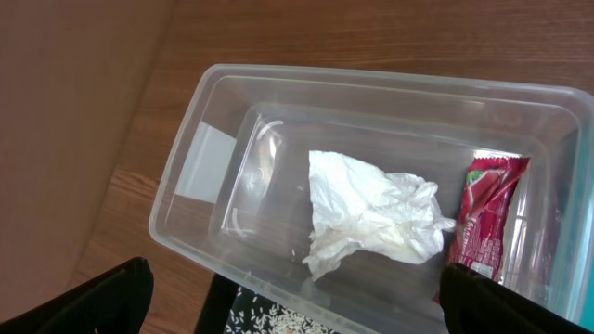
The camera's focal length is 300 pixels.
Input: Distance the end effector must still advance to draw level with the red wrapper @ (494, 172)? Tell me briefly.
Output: Estimated 6.2 in.
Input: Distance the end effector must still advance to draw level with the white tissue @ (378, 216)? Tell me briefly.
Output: Estimated 6.0 in.
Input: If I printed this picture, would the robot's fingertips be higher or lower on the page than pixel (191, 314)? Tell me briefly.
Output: In the picture, the robot's fingertips appear higher than pixel (191, 314).
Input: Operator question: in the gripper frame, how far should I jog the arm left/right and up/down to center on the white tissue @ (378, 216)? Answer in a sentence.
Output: You'd move 2.8 in to the right and 3.4 in down.
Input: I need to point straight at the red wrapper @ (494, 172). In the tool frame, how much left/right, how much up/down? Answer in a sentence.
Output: The sideways and vertical offset from the gripper's axis to the red wrapper @ (494, 172) is 6.6 in to the right and 1.7 in down.
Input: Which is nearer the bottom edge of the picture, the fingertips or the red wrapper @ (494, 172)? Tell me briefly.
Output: The fingertips are nearer the bottom of the picture than the red wrapper @ (494, 172).
